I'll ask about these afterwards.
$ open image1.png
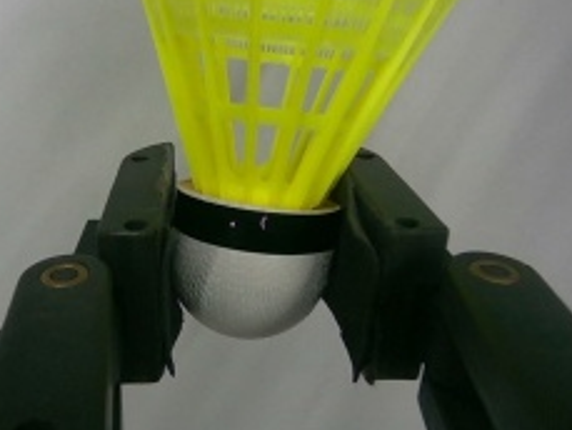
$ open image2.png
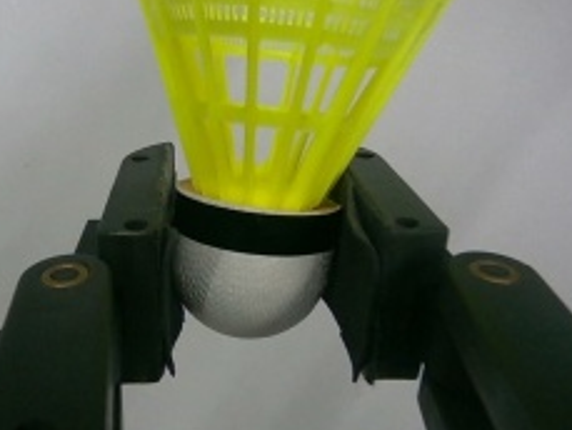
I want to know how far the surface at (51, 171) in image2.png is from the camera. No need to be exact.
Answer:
about 0.19 m
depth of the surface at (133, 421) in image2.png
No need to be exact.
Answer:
about 0.18 m
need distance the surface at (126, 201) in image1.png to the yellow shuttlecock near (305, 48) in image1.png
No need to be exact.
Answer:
about 0.04 m
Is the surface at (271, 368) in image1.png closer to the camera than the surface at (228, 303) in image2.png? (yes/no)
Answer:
no
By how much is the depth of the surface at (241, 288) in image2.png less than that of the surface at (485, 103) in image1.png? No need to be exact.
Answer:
0.07 m
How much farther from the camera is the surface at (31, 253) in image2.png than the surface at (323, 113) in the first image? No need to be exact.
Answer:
0.10 m
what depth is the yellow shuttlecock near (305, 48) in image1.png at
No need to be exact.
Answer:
about 0.08 m
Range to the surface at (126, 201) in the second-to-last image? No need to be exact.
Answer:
about 0.09 m
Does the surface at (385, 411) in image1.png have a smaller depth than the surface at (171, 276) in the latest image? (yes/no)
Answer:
no
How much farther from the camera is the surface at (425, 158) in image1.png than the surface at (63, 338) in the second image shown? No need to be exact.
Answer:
0.10 m
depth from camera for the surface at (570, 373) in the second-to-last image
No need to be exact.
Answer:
about 0.06 m
